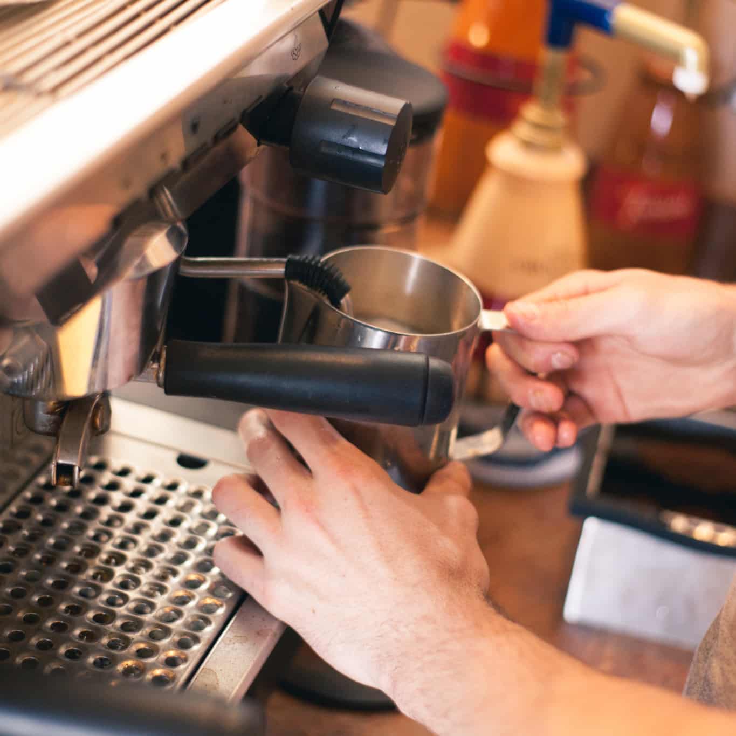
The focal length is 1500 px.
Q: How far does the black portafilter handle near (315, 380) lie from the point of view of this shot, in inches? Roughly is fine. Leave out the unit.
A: 24
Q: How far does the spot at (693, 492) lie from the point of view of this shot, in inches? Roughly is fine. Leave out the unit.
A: 37
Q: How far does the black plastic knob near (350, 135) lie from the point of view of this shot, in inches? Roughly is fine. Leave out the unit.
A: 25
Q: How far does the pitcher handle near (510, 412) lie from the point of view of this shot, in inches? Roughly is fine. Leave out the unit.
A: 30
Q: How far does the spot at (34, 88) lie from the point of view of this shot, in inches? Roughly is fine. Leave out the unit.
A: 21
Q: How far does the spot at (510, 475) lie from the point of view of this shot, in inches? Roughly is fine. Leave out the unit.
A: 40
